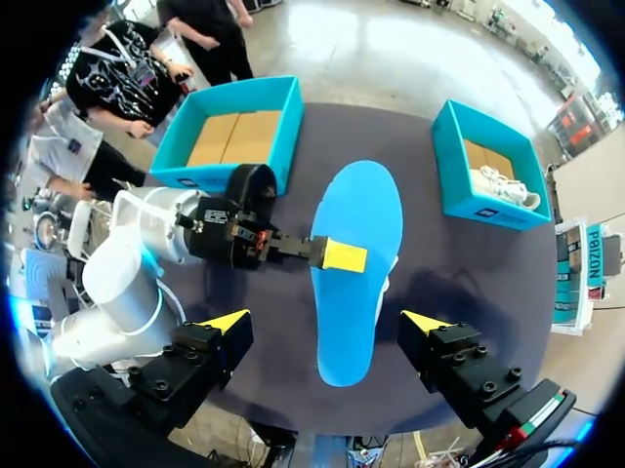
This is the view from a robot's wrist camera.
the insole at pixel [355, 195] depth estimate (cm):
20.5
lens-to-point [343, 206] distance (cm):
20.2
depth to point [393, 92] (cm):
155.1
range the insole at pixel [355, 195] to point [226, 326] (cm):
16.9
point [275, 203] z-depth (cm):
49.0
point [226, 326] camera range (cm):
8.0
